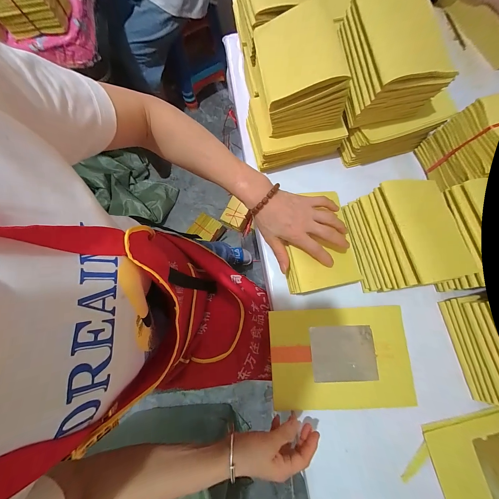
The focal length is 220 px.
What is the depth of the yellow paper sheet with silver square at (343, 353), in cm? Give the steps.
Edges: (270, 357), (409, 357)
Real size ≈ 23.4 cm
Size in pixels = 409 - 270 = 139 px
Distance = focal length * real size / size in pixels = 220 * 23.4 / 139 = 37.0 cm
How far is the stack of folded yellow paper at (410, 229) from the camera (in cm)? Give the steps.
Edges: (353, 248), (455, 220)
Real size ≈ 17.5 cm
Size in pixels = sqrt((455 - 353)^2 + (248 - 220)^2) = 106 px
Distance = focal length * real size / size in pixels = 220 * 17.5 / 106 = 36.3 cm
